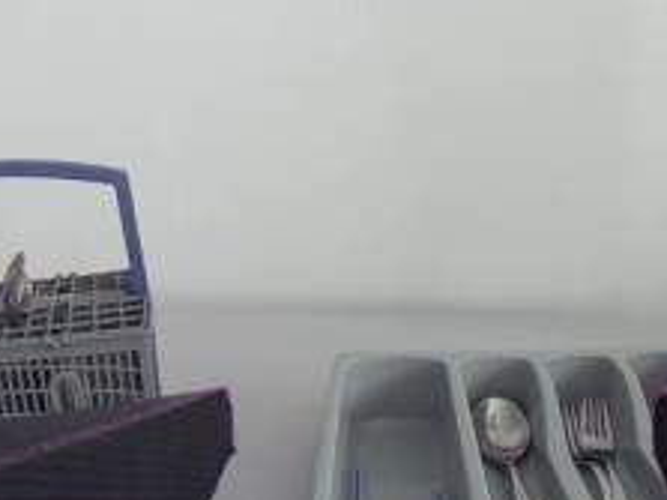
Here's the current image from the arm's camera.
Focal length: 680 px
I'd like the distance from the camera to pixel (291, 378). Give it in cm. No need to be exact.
Close to 62 cm.
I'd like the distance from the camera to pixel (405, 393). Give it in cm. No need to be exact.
Close to 51 cm.
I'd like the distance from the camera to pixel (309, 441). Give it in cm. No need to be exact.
Close to 50 cm.
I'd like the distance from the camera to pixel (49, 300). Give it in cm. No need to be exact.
Close to 44 cm.
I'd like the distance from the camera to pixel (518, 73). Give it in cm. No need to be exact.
Close to 74 cm.
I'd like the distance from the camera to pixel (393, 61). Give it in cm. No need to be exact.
Close to 76 cm.
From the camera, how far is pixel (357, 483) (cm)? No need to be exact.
Depth: 43 cm.
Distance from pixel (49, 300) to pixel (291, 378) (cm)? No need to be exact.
25 cm
